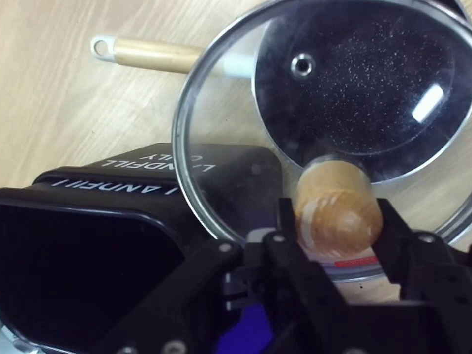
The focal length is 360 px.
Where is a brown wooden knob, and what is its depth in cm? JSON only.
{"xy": [338, 209], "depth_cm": 14.1}
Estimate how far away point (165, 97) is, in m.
0.42
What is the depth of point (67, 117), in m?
0.48
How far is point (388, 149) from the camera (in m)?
0.18
